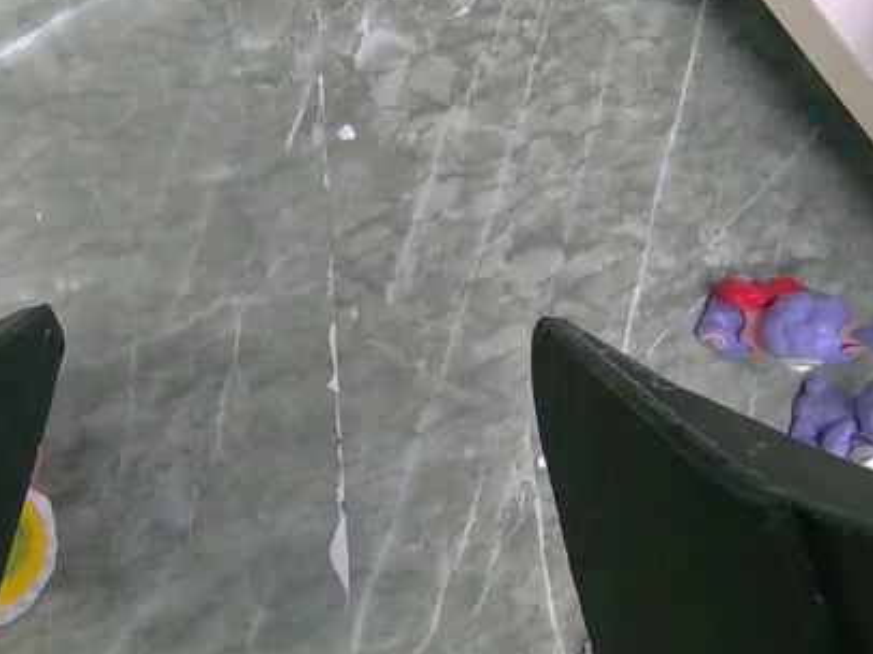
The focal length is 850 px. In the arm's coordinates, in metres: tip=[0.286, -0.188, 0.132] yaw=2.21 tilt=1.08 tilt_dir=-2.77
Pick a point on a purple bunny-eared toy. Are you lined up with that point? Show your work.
Purple bunny-eared toy: pixel (783, 321)
Where the gripper would land if lowered straight down: (134, 335)
Gap right in the image ≈ 0.235 m
Gap up in the image ≈ 0.007 m
Image right, in the arm's axes = (cos(yaw), sin(yaw)) = (cos(2.21), sin(2.21)) = (-0.597, 0.803)
Image up, in the arm's axes = (-sin(yaw), cos(yaw)) = (-0.803, -0.597)
Move = gap right × image right + gap up × image up = 0.235 × (-0.597, 0.803) + 0.007 × (-0.803, -0.597) = (-0.146, 0.185) m
Target = tip + move = (0.286, -0.188) + (-0.146, 0.185) = (0.140, -0.003) m
Length of the move = √((-0.146)² + 0.185²) = 0.236 m
Lined up (within 0.02 m)? 0.236 ≥ 0.02, so no
